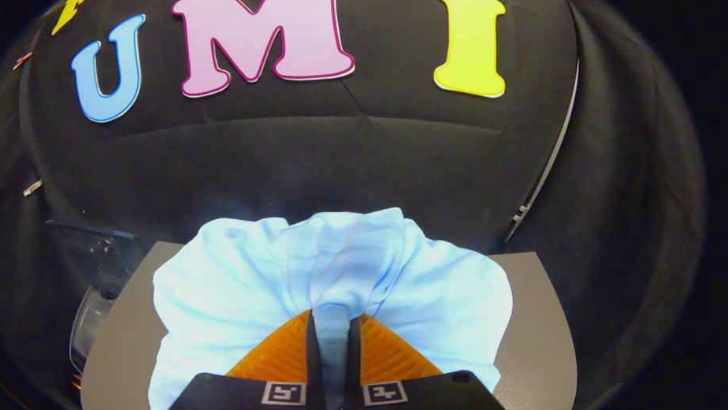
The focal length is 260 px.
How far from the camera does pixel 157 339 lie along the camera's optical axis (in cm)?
11.9

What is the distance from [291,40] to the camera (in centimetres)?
33.9

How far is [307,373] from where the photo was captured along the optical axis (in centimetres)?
7.4

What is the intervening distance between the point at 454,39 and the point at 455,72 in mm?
74

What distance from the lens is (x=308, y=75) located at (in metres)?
0.380

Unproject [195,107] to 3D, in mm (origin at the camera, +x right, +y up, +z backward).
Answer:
(-324, 224, -393)

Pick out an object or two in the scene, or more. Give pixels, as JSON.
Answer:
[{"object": "white garment", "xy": [267, 278]}]

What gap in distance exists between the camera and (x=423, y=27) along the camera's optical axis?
0.329 meters

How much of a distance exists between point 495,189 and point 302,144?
1.401 ft

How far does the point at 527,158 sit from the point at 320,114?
0.446m

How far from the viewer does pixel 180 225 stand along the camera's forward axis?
563 mm

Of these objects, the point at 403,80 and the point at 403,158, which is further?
the point at 403,158

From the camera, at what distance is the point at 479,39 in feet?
1.097

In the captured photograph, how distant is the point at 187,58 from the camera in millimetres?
328

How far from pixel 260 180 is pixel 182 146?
7.90 inches

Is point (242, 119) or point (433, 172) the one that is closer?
point (242, 119)

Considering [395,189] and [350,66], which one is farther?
[395,189]

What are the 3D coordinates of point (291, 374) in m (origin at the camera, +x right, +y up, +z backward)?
(-0.025, -0.072, -0.074)
